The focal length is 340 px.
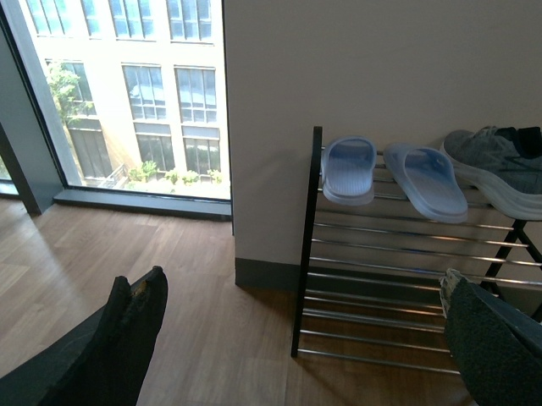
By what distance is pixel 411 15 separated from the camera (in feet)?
1.85

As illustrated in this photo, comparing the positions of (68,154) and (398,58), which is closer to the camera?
(398,58)

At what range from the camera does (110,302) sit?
78mm

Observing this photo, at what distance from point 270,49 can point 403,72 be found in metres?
0.25

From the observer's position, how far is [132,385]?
0.08m

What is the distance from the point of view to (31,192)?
131.3 cm

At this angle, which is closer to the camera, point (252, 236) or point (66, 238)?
point (252, 236)

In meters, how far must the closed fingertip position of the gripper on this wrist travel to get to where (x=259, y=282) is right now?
0.91

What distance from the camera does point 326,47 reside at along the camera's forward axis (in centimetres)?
60.8

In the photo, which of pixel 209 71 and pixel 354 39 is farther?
pixel 209 71

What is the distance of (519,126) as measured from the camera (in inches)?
24.74

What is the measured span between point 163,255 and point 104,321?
1123 millimetres

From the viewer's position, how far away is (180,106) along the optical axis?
122.6 centimetres

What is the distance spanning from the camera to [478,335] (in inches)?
3.21

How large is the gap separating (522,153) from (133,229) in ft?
3.87

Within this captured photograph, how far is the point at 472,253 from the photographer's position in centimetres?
80.1

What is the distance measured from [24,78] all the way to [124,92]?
345mm

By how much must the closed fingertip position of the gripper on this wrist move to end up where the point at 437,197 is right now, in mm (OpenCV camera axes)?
(234, -36, 389)

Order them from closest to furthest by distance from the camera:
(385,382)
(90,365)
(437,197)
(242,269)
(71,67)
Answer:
(90,365)
(437,197)
(385,382)
(242,269)
(71,67)

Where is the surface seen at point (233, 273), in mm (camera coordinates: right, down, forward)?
(-115, 202, 1038)

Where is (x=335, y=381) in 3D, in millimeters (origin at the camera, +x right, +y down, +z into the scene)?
(152, 405, 784)

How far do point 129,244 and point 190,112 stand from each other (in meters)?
0.53

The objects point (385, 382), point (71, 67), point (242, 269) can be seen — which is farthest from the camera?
point (71, 67)

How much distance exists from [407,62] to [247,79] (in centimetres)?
29.7

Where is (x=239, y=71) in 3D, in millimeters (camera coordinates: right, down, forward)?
(-61, -265, 654)

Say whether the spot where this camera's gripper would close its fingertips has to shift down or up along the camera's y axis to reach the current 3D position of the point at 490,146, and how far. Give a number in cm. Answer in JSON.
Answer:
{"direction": "up", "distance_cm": 12.0}

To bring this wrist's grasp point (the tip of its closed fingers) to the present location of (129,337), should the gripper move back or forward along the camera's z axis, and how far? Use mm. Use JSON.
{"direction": "back", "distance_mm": 25}
